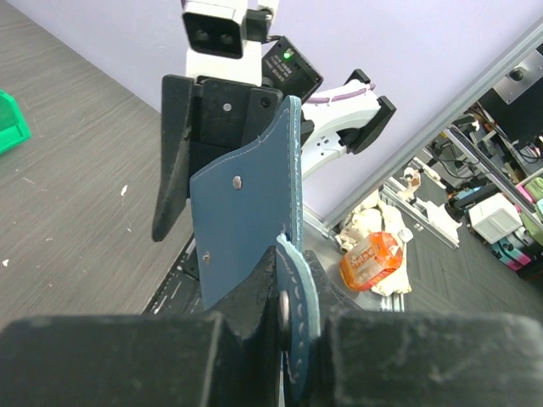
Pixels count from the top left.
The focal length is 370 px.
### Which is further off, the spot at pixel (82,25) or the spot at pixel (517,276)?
The spot at pixel (517,276) is the more distant one.

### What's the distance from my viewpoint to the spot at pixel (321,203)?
Its depth is about 1.005 m.

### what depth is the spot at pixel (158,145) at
I'd estimate 0.843 m.

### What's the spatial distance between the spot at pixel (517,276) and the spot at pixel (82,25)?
My estimate is 5.217 m.

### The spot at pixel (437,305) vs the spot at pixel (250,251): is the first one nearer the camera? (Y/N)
N

